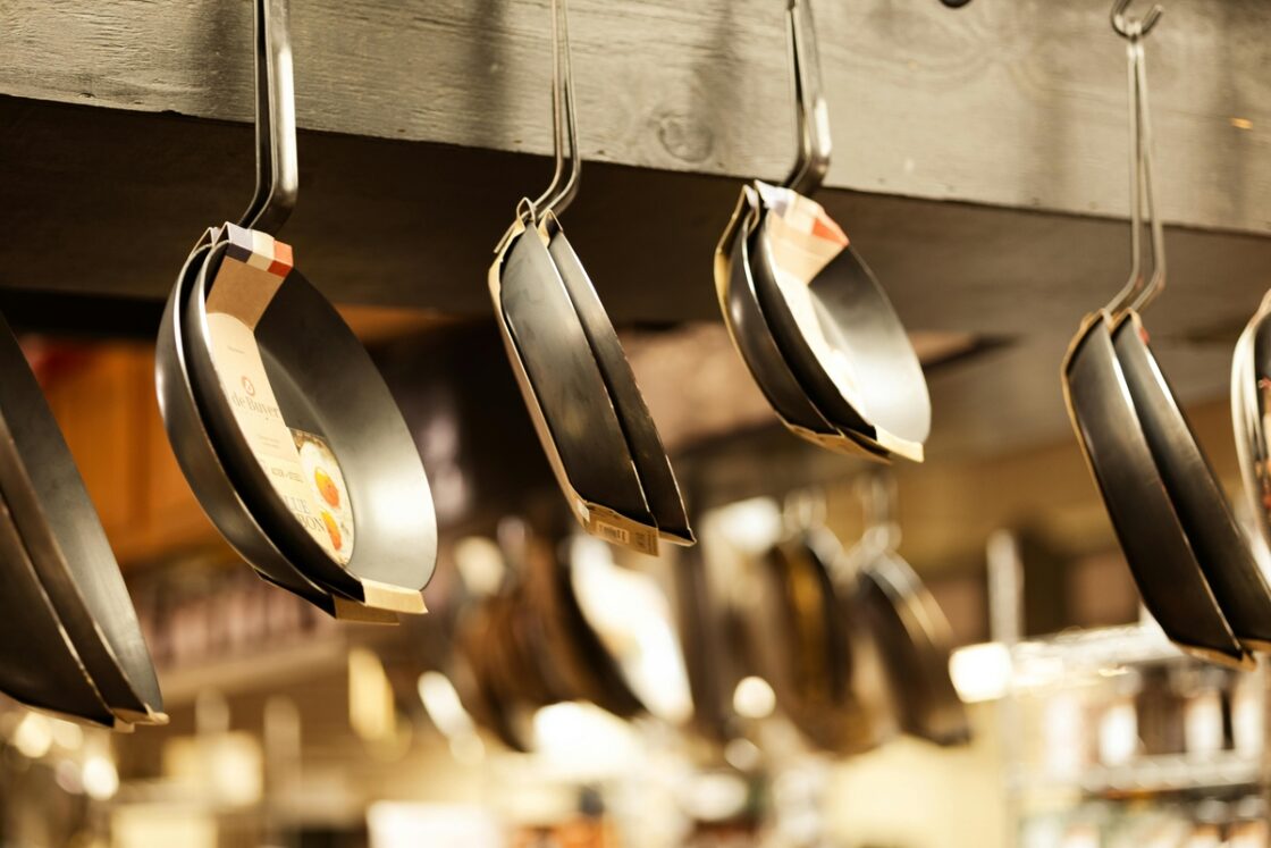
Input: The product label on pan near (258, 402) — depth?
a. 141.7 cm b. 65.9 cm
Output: a
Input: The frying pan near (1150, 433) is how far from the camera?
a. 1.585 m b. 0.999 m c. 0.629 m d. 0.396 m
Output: a
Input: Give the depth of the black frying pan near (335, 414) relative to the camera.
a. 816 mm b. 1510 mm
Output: b
